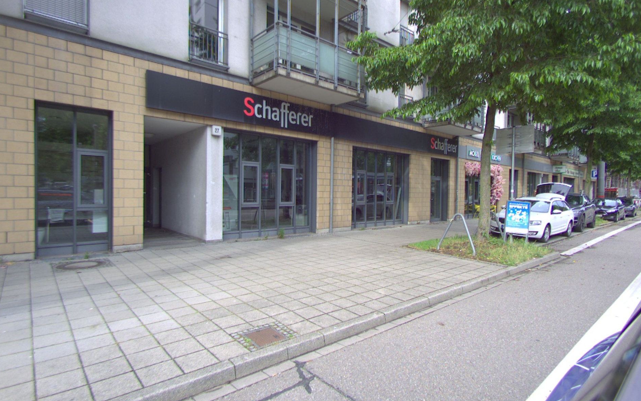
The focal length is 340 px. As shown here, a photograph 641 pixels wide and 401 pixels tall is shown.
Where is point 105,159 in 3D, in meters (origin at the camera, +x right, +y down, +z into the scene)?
(-4.78, -0.87, 7.41)

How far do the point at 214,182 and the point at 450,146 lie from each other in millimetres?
11991

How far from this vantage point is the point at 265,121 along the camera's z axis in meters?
9.49

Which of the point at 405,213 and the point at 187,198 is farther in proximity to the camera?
the point at 405,213

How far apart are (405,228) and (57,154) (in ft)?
37.4

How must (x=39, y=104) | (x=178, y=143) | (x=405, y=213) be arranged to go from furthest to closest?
(x=405, y=213) → (x=178, y=143) → (x=39, y=104)

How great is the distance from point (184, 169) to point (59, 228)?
132 inches

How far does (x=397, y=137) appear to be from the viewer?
1361 centimetres

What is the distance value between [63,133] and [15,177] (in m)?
4.91

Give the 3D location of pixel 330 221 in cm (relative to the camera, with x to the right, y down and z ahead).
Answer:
(33, 66, 1139)

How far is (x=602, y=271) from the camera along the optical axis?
23.4 feet

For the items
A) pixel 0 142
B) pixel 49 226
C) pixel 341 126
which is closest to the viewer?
pixel 0 142

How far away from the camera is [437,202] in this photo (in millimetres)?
18264

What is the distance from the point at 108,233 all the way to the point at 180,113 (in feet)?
10.2

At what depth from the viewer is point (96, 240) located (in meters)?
7.35

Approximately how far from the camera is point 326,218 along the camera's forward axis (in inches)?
448

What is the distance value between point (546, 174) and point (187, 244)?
29.2 meters

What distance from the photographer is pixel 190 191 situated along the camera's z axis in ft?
31.2

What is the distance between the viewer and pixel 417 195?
14974 millimetres

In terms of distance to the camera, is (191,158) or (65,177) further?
(191,158)

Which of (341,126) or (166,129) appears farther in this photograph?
(341,126)

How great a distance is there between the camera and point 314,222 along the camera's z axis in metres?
11.3

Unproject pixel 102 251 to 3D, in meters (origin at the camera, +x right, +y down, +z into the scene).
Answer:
(-4.78, 1.08, 7.31)
